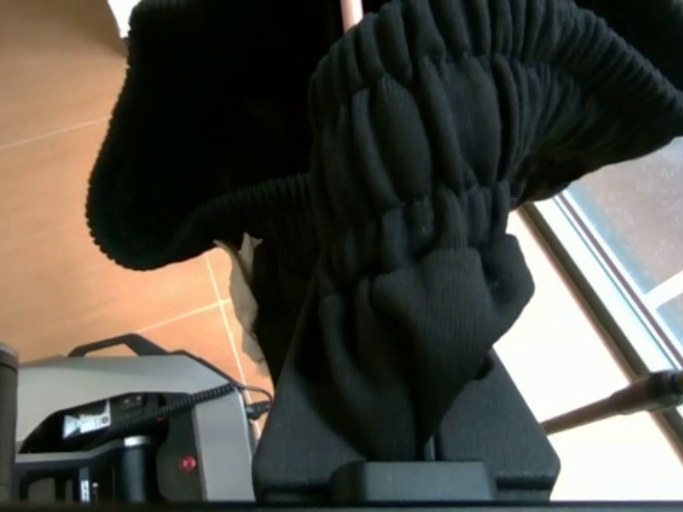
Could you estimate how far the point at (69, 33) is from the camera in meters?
1.69

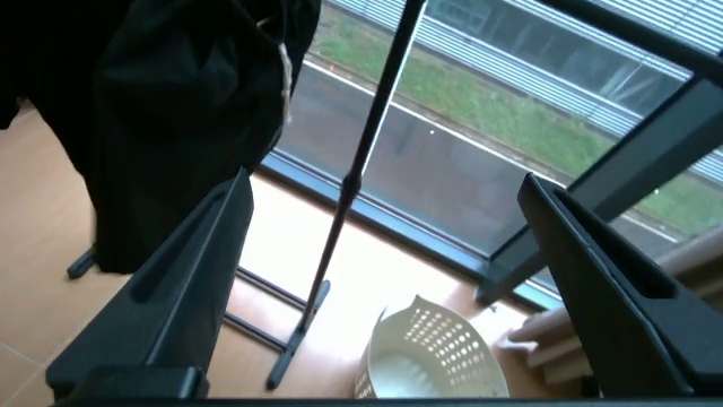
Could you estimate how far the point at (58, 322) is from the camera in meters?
1.09

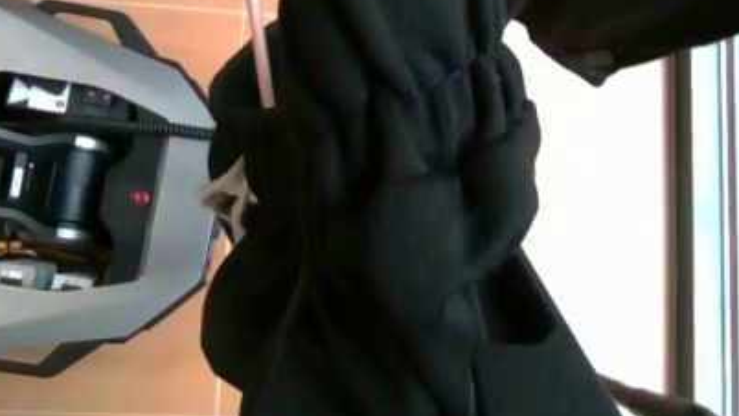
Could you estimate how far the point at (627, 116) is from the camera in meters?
1.32

